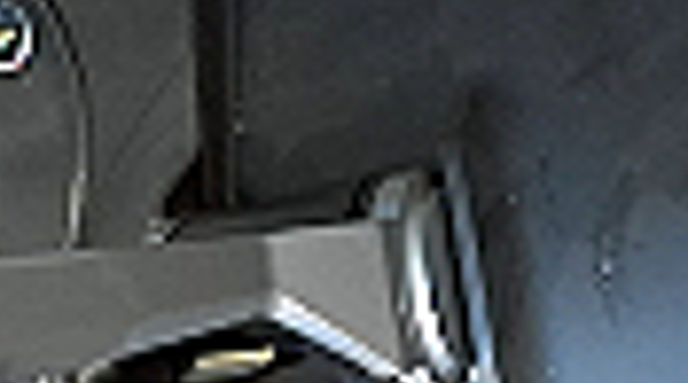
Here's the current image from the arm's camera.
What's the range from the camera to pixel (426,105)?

45.7 centimetres.

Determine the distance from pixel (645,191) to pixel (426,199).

12.3 centimetres.

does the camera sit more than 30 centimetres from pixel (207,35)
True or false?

True.

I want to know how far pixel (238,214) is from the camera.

41.6 centimetres.

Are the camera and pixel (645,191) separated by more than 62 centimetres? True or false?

False.

